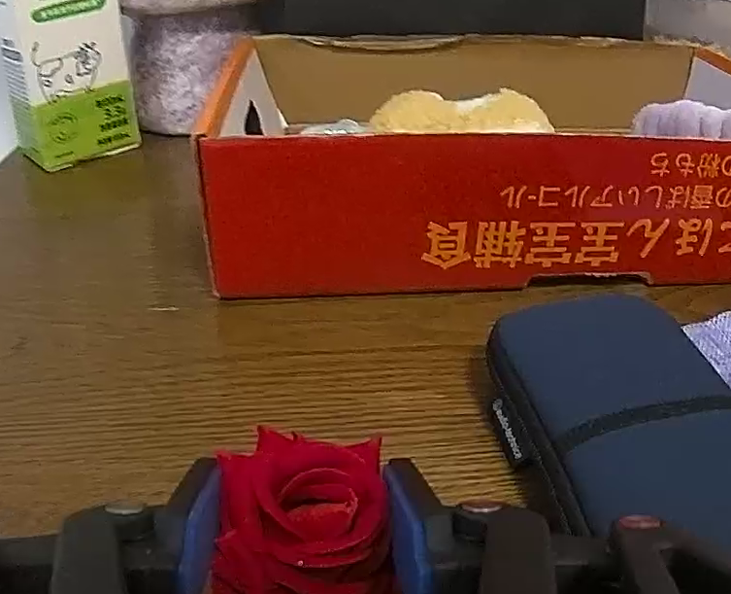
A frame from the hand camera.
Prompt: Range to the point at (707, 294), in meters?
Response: 0.309 meters

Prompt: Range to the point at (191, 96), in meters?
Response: 0.493 meters

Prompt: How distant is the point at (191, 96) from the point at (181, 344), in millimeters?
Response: 273 millimeters

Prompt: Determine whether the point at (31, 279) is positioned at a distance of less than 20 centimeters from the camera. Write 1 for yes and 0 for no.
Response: 0

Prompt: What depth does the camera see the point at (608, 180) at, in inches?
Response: 11.1 inches

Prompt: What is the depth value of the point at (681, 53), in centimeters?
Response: 48.0 centimeters

